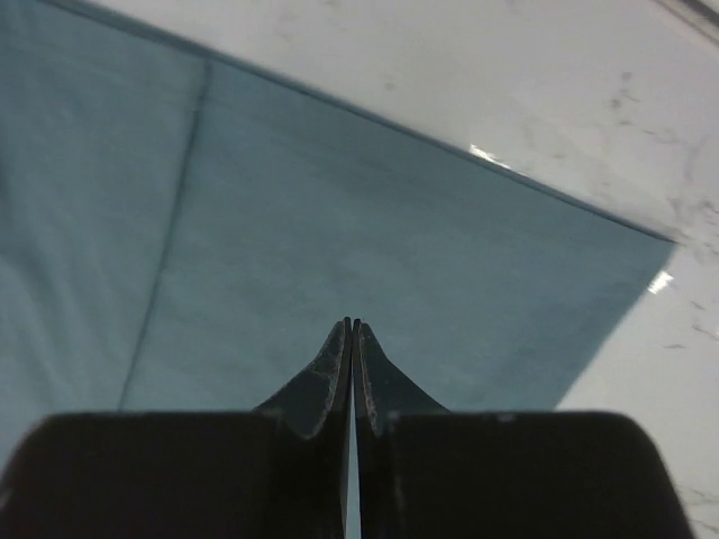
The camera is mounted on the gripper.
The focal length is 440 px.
Q: How much distance separates the camera from the spot at pixel (17, 391)? Reply in plain English.
A: Its depth is about 10.8 in.
Q: Ranking the spot at pixel (273, 450) and the spot at pixel (280, 155) by distance from the camera, which comes out farther? Reply in plain English.
A: I'd go with the spot at pixel (280, 155).
Q: Camera distance of the shirt near (281, 225)? Reply in plain English.
A: It's about 8.3 in away.
Q: Estimate the true distance between the shirt near (281, 225) and the spot at pixel (17, 391). Reply in plain English.
A: They're about 8.4 in apart.
